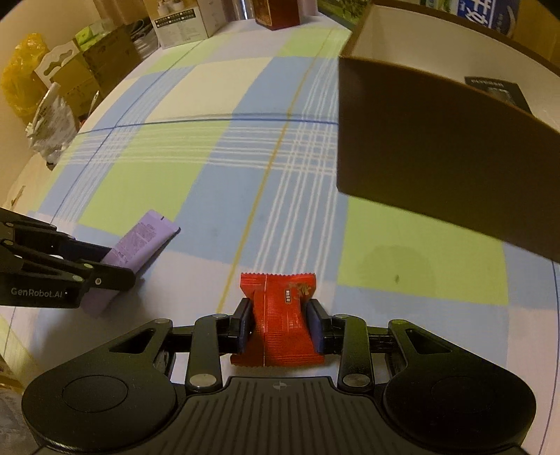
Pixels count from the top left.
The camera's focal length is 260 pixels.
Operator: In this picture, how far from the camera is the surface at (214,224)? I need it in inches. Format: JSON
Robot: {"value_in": 8.6}
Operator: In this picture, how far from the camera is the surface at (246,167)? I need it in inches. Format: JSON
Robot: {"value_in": 9.6}
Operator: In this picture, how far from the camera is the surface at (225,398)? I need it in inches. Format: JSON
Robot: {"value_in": 2.0}
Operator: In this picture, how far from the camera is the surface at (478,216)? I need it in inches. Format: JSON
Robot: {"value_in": 6.4}
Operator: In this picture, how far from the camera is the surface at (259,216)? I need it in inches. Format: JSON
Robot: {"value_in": 8.5}
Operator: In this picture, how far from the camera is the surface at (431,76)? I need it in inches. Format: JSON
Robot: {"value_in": 3.7}
